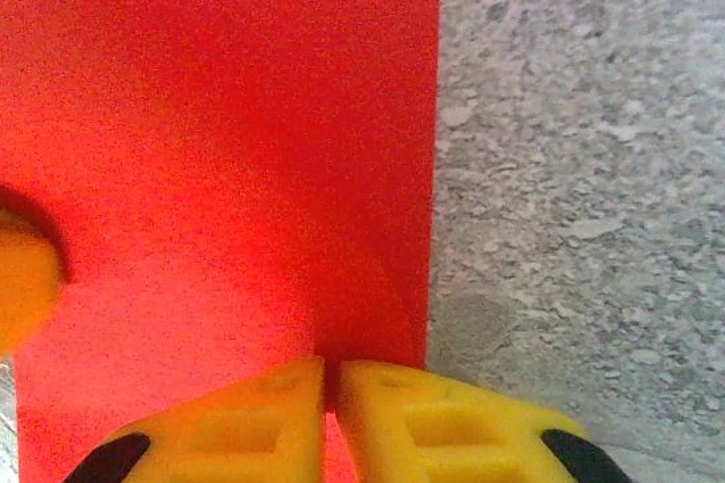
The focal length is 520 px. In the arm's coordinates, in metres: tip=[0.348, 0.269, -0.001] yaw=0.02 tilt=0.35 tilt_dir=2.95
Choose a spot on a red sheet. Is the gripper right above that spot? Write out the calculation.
Red sheet: at (178, 57)
Going straight down, the gripper lands at: (349, 377)
Gap right in the picture ~ -0.025 m
Gap up in the picture ~ 0.057 m
Picture right, in the arm's axes = (cos(yaw), sin(yaw)) = (cos(0.02), sin(0.02)) = (1.000, 0.020)
Picture up, in the arm's axes = (-sin(yaw), cos(yaw)) = (-0.020, 1.000)
Move = gap right * picture right + gap up * picture up = -0.025 * (1.000, 0.020) + 0.057 * (-0.020, 1.000) = (-0.026, 0.057) m
Goal = tip + move = (0.348, 0.269) + (-0.026, 0.057) = (0.322, 0.326) m
Distance to move = sqrt((-0.026)**2 + 0.057**2) = 0.063 m
Lined up (within 0.02 m)? 0.063 >= 0.02, so no
